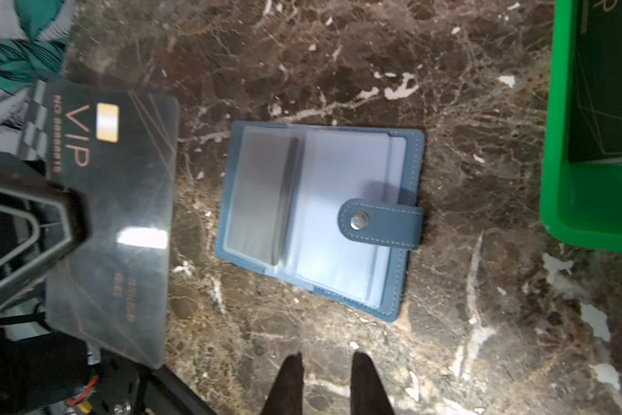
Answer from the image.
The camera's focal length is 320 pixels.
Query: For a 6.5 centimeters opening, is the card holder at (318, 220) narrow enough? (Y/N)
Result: N.
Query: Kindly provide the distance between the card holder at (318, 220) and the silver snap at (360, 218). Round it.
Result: 5 centimeters.
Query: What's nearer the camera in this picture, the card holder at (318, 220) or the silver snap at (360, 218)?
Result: The silver snap.
